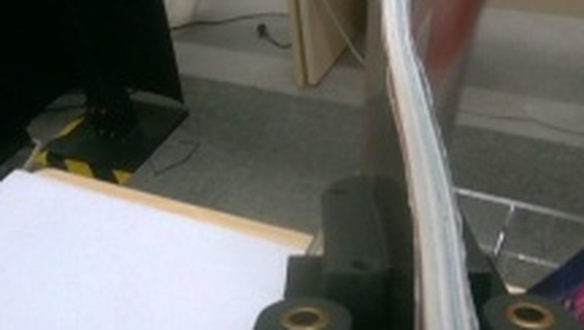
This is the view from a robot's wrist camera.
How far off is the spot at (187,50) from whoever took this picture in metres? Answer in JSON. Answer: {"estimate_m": 2.11}
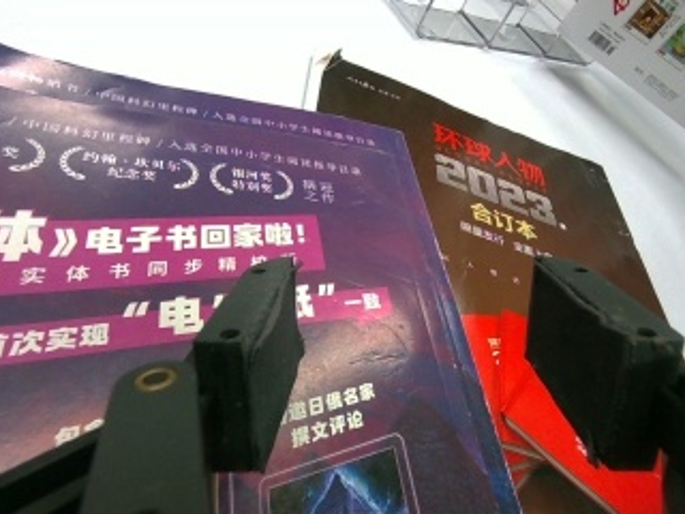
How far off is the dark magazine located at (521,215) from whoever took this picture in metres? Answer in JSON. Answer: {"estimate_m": 0.25}
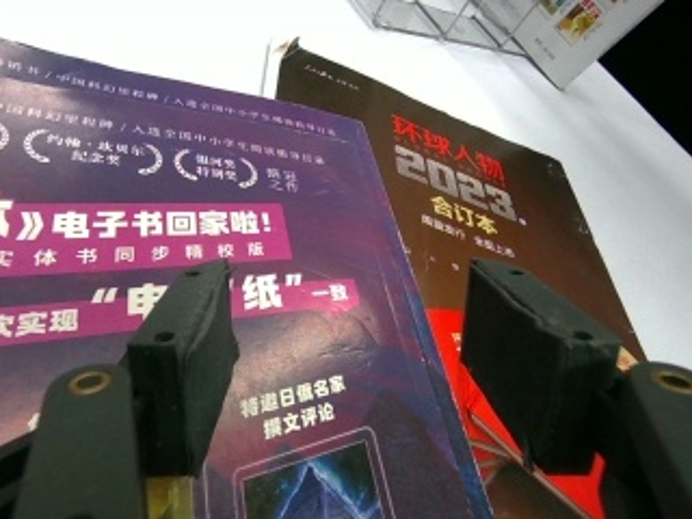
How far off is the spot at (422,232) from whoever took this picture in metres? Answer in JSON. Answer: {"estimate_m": 0.22}
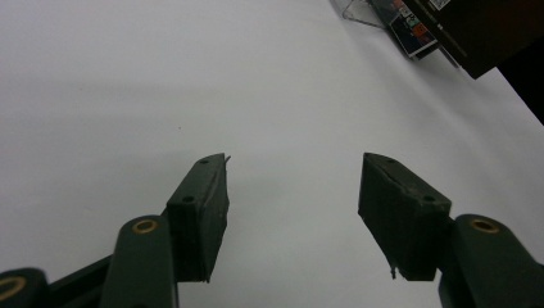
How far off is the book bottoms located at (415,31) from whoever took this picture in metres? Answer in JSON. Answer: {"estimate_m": 0.33}
